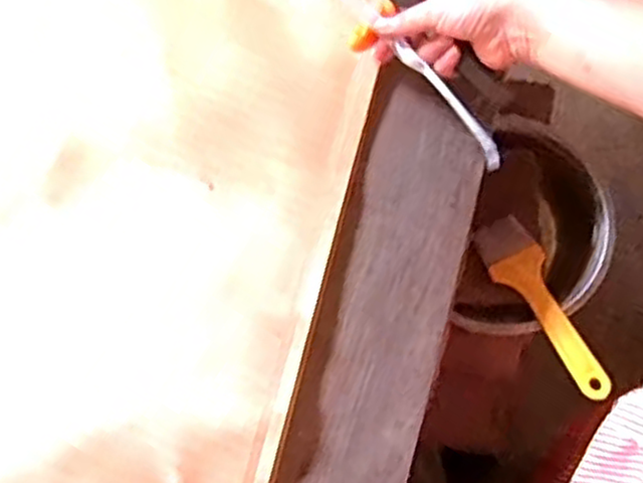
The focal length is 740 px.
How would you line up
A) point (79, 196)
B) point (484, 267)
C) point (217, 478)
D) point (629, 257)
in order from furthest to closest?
point (629, 257) > point (484, 267) > point (79, 196) > point (217, 478)

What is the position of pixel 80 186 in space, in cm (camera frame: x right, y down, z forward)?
(-18.4, -4.2, 55.7)

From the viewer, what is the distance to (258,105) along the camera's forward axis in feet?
1.879

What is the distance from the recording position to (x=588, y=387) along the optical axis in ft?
1.931

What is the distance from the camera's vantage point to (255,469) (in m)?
0.503

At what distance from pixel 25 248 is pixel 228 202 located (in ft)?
0.507

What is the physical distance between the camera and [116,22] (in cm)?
59.4

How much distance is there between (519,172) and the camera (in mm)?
658

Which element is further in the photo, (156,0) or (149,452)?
(156,0)

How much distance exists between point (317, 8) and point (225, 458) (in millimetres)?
342

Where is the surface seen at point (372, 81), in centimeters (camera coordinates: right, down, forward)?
(3.9, -12.3, 56.5)

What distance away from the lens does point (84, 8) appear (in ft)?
1.964

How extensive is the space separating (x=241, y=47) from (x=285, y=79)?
0.045 m

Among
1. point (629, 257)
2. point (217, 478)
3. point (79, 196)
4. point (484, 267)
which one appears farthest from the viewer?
point (629, 257)

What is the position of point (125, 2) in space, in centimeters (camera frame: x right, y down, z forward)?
(-16.1, -19.5, 59.8)

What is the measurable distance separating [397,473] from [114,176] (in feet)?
0.995

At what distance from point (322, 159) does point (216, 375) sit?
18.0cm

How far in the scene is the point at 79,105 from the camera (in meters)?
0.575

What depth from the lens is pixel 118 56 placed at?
587mm

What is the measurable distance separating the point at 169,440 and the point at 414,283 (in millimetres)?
210

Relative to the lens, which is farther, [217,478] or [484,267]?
[484,267]

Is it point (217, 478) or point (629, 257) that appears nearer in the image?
point (217, 478)

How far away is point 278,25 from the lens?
579mm
